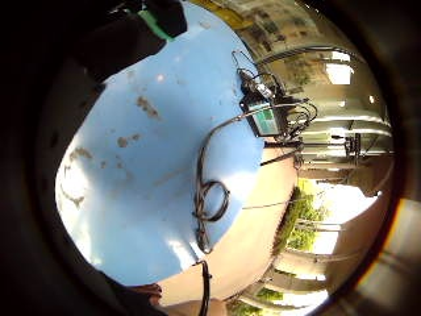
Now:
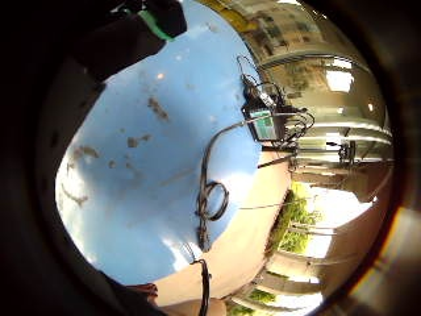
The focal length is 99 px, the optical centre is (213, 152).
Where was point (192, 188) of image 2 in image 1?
[189, 188]
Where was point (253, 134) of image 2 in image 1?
[253, 129]
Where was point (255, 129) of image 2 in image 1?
[255, 123]
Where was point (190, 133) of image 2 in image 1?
[182, 130]
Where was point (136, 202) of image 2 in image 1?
[129, 202]
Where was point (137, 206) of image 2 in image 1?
[130, 206]
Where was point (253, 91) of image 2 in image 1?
[250, 84]
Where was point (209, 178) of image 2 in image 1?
[206, 177]
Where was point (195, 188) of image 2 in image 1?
[192, 188]
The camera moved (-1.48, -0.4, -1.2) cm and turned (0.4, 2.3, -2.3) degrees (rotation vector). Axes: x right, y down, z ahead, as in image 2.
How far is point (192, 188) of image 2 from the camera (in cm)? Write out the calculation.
Match in image 1: (189, 188)
Lens distortion: small
Without the rotation = (189, 188) rotated by (-0.4, -2.3, 2.3) degrees = (183, 188)
Shift in x = 183 − 192 = -9 px, too small to triangulate
Estimated depth ≈ 17.2 cm
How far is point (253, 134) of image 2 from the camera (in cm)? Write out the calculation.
Match in image 1: (253, 129)
Lens distortion: small
Without the rotation = (253, 129) rotated by (-0.4, -2.3, 2.3) degrees = (249, 132)
Shift in x = 249 − 253 = -4 px, too small to triangulate
Estimated depth ≈ 31.3 cm
